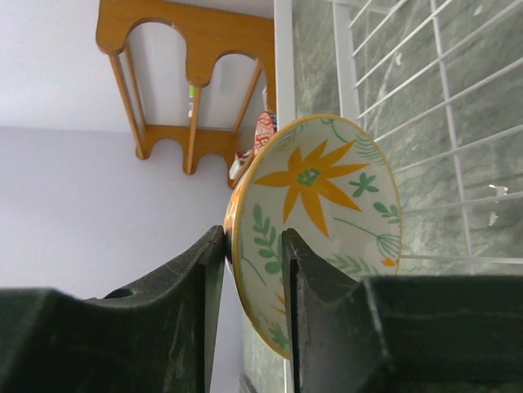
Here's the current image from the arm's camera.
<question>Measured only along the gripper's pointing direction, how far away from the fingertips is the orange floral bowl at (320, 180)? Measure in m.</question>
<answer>0.047 m</answer>
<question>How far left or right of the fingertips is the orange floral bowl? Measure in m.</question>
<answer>right by 0.035 m</answer>
